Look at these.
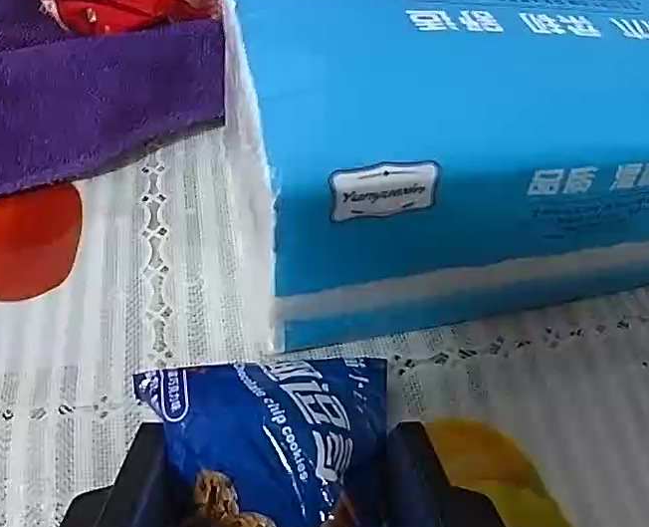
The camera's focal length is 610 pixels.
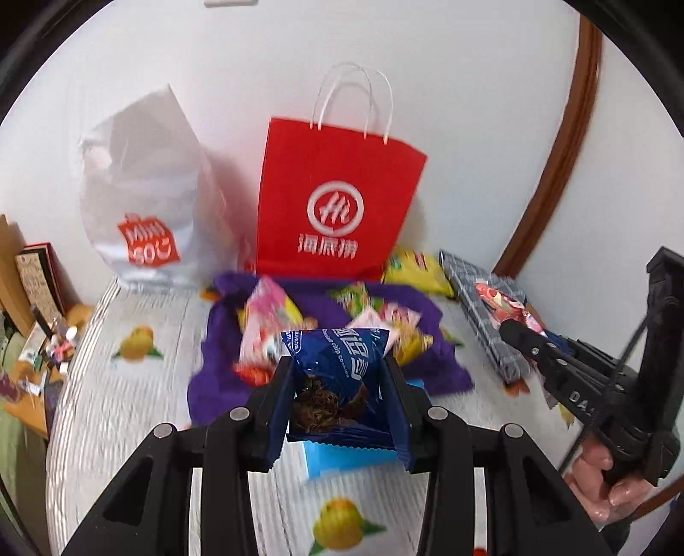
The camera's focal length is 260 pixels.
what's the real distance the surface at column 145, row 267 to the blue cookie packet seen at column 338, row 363 368 millimetres
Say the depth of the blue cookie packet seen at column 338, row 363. 116 millimetres
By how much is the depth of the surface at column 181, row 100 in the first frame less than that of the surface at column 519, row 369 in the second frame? 206 millimetres
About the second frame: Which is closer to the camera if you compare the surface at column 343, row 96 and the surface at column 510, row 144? the surface at column 343, row 96
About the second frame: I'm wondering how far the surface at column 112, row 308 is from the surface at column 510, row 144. 866 millimetres
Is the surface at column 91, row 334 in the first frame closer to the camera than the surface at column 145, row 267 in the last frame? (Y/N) Y
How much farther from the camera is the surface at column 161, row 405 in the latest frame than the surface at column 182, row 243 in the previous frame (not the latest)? 80 millimetres
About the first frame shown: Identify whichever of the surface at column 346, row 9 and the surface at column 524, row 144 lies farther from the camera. the surface at column 346, row 9
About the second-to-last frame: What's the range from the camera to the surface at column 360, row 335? 140 millimetres
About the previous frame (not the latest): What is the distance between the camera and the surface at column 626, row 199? 120 millimetres
